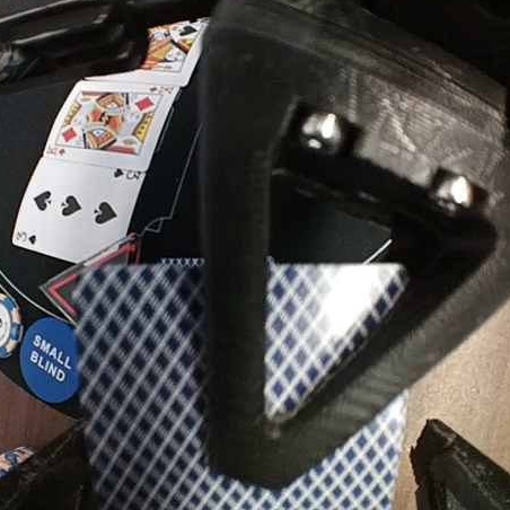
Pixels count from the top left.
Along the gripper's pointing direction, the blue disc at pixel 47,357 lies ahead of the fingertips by 8 cm.
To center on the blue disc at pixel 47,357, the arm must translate left.
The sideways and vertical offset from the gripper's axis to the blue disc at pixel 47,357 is 12 cm left and 5 cm down.
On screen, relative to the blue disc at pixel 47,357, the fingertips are lower.
